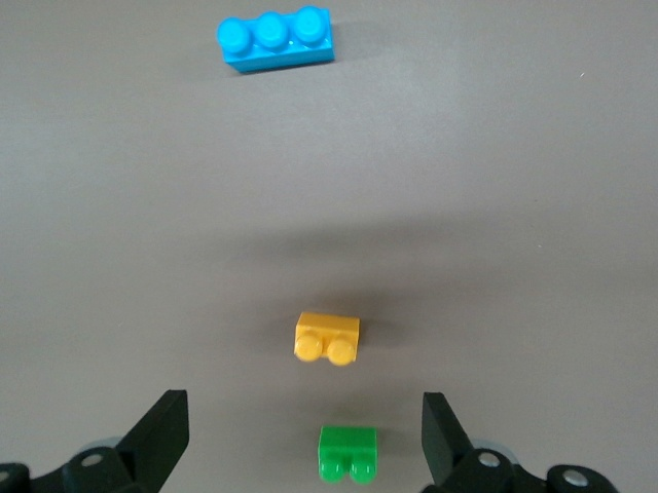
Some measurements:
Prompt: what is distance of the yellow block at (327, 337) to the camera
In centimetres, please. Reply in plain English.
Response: That's 39.3 cm.

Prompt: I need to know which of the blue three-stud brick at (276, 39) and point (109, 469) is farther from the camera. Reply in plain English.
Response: The blue three-stud brick at (276, 39).

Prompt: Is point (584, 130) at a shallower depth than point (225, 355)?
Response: yes

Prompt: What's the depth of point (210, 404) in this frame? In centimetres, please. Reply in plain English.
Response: Looks like 46.3 cm.

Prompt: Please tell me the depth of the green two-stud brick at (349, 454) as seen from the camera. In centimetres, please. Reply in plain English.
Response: About 42.1 cm.

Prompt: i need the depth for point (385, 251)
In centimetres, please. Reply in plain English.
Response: Roughly 41.0 cm.

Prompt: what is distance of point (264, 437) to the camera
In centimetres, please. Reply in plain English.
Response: 46.8 cm from the camera.

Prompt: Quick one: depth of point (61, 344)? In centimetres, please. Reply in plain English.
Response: Around 46.0 cm.

